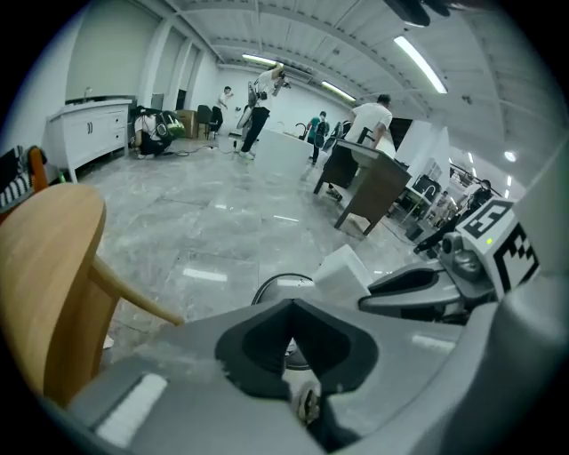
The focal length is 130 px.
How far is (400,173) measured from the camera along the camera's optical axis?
0.871m

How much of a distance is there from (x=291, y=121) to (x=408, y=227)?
4757 mm

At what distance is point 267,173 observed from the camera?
173.9 centimetres

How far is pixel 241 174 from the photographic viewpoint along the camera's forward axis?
1.442m

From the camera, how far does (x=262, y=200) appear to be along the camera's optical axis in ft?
3.751

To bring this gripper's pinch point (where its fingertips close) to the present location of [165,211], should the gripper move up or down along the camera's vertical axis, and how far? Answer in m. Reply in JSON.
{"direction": "up", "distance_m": 0.175}

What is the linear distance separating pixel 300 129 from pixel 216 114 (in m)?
2.772

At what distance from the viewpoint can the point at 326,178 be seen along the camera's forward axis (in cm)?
159.2

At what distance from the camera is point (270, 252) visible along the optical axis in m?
0.734

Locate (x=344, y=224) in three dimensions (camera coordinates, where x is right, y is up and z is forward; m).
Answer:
(0.586, 0.072, 1.345)

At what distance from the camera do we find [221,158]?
169.5 cm

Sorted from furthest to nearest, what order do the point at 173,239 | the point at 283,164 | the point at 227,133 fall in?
the point at 227,133 > the point at 283,164 > the point at 173,239

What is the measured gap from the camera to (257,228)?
2.776ft

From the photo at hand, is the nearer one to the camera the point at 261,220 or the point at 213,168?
the point at 261,220

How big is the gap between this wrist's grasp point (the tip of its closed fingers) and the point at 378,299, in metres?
0.088

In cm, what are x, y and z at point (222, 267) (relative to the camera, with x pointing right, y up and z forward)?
(-30.2, -16.5, 56.9)

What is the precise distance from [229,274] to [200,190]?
797mm

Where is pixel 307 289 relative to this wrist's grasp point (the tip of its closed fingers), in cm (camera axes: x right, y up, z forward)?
(8.4, -23.5, 52.2)

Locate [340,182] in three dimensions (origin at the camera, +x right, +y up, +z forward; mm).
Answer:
(693, 646, 1652)

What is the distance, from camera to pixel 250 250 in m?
0.698

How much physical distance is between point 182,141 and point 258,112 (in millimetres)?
1642

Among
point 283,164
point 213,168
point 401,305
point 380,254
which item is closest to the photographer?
point 401,305

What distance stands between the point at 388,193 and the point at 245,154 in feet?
7.059

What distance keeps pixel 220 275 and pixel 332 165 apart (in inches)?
63.32

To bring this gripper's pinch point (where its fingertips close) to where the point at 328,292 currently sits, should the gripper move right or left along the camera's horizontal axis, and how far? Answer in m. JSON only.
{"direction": "right", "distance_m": 0.040}

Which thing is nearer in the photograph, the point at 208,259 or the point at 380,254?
the point at 208,259
